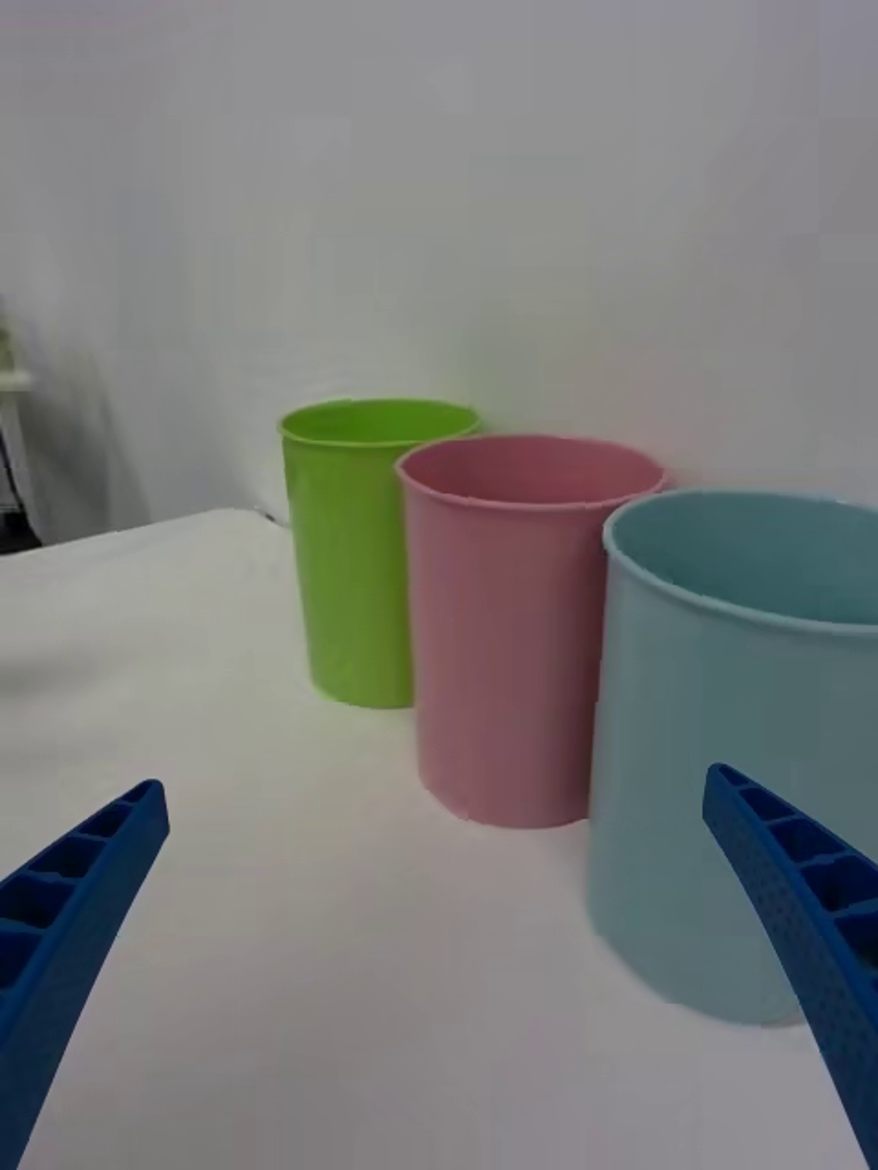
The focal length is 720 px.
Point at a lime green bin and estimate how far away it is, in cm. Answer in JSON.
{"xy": [357, 551], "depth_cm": 53.2}
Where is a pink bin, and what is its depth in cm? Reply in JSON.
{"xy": [513, 622], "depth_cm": 39.8}
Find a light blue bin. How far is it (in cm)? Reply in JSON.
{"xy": [714, 695], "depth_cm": 28.2}
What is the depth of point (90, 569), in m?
0.852
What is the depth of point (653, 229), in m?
0.443
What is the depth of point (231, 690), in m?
0.619
